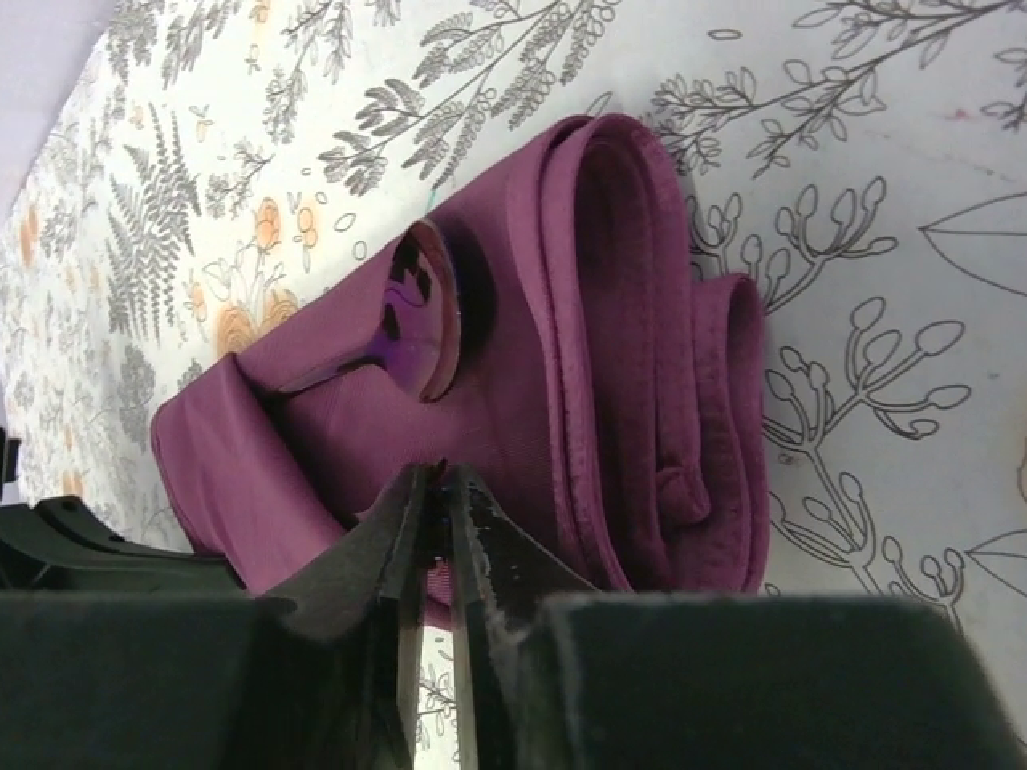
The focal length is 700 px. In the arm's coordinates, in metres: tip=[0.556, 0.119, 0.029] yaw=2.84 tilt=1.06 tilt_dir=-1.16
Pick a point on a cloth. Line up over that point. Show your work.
Cloth: pixel (597, 413)
Where the gripper would land: (437, 478)
Offset right in the image ≈ 0.038 m
Offset up in the image ≈ 0.018 m
Image right, in the arm's axes = (cos(yaw), sin(yaw)) = (cos(2.84), sin(2.84)) = (-0.955, 0.297)
Image up, in the arm's axes = (-sin(yaw), cos(yaw)) = (-0.297, -0.955)
Move = offset right × image right + offset up × image up = 0.038 × (-0.955, 0.297) + 0.018 × (-0.297, -0.955) = (-0.042, -0.006) m
Target = tip + move = (0.556, 0.119) + (-0.042, -0.006) = (0.514, 0.113) m
Length of the move = √((-0.042)² + (-0.006)²) = 0.042 m
Lined up before moving (within 0.02 m)? 0.042 ≥ 0.02, so no
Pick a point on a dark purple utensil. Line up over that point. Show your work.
Dark purple utensil: pixel (413, 345)
Where the gripper would land: (437, 478)
Offset right in the image ≈ -0.011 m
Offset up in the image ≈ 0.027 m
Image right, in the arm's axes = (cos(yaw), sin(yaw)) = (cos(2.84), sin(2.84)) = (-0.955, 0.297)
Image up, in the arm's axes = (-sin(yaw), cos(yaw)) = (-0.297, -0.955)
Move = offset right × image right + offset up × image up = -0.011 × (-0.955, 0.297) + 0.027 × (-0.297, -0.955) = (0.002, -0.029) m
Target = tip + move = (0.556, 0.119) + (0.002, -0.029) = (0.558, 0.090) m
Length of the move = √(0.002² + (-0.029)²) = 0.029 m
Lined up before moving (within 0.02 m)? 0.029 ≥ 0.02, so no
